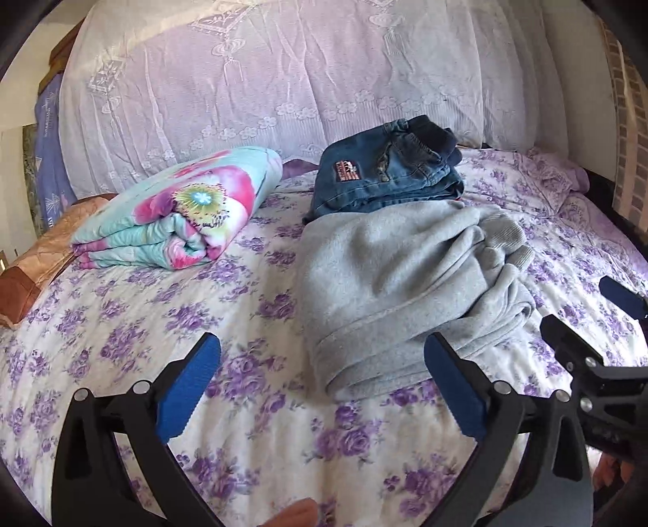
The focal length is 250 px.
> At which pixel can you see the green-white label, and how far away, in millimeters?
not in this picture
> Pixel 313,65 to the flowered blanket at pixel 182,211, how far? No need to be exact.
approximately 522mm
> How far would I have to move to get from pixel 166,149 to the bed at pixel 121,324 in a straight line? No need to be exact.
approximately 623mm
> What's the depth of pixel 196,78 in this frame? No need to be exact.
approximately 486mm
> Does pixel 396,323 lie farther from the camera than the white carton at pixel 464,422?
no white carton in view
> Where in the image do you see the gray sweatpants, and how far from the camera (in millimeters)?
397,283, 200mm
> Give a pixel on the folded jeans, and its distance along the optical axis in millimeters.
385,174, 324mm
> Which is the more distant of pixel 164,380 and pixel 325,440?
pixel 325,440
